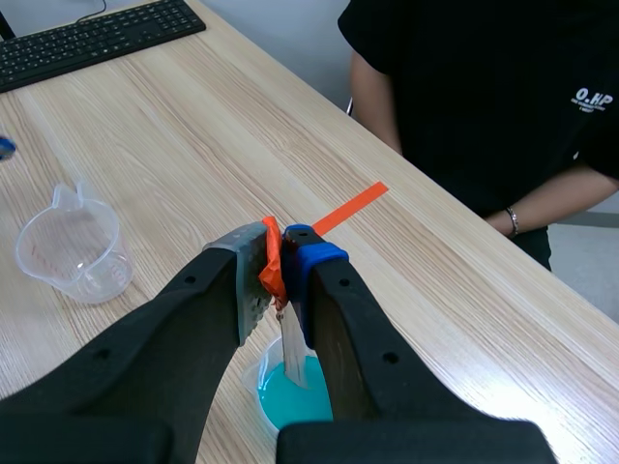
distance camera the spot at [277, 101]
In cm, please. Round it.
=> 63 cm
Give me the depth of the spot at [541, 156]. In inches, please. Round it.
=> 23 in
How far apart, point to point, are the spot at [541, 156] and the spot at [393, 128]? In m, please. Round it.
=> 0.25 m
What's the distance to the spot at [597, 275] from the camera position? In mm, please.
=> 1326 mm
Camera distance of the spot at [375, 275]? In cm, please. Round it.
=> 46 cm
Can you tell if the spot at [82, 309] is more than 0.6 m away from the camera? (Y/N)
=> N
